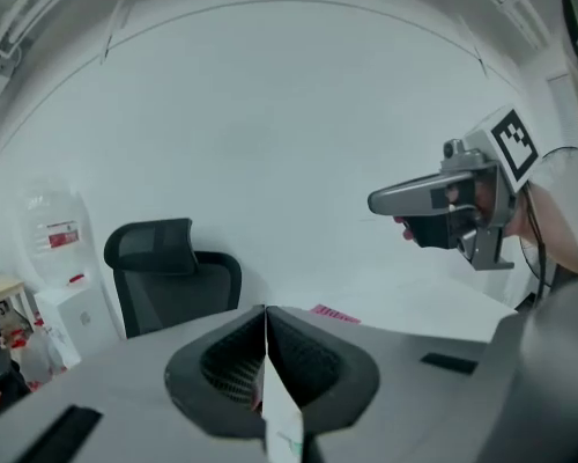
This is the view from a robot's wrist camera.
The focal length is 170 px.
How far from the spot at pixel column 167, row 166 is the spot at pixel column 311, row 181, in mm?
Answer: 566 mm
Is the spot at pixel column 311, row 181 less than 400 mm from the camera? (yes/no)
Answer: No
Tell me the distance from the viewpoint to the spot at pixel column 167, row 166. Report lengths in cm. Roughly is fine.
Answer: 55 cm
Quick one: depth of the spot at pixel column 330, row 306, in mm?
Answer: 708 mm
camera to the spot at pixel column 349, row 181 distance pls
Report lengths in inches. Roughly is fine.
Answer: 25 in
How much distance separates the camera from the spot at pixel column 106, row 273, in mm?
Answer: 613 mm
